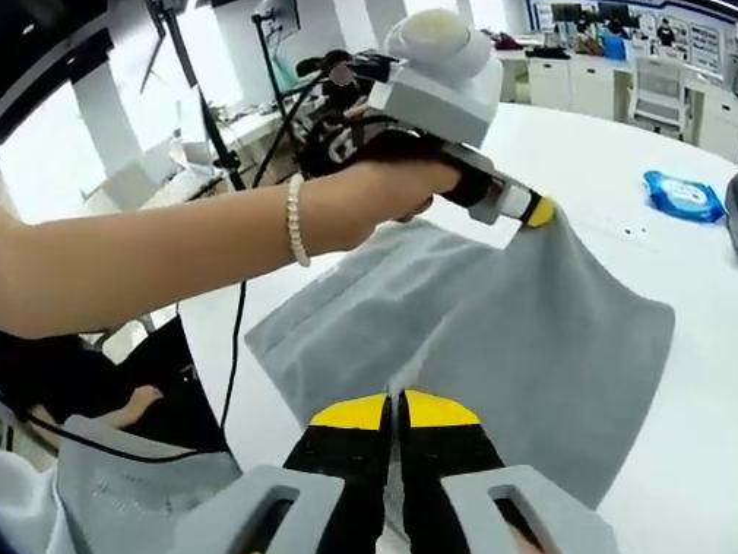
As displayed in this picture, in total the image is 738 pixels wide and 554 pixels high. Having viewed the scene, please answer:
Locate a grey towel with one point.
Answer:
(487,339)

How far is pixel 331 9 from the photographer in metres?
3.388

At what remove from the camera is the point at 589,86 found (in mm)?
1658

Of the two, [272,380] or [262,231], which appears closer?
[262,231]

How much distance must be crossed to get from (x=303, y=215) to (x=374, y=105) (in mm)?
76

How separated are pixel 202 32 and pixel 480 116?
16.694 feet

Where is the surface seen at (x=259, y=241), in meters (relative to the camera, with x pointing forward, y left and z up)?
(0.150, 0.056, 0.017)

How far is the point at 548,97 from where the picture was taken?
202.5 centimetres

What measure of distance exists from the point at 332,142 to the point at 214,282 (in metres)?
0.109

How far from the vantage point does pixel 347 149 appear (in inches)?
7.04

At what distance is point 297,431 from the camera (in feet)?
0.977

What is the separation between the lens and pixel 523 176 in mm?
532

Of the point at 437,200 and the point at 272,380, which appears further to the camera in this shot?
the point at 437,200

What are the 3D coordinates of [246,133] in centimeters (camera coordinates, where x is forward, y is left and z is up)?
(188.9, 87.9, 98.8)

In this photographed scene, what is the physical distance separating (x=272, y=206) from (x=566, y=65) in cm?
282.6

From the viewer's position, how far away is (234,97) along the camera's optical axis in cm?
366.6

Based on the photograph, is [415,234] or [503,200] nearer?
[503,200]

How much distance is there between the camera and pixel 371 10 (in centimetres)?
309.6
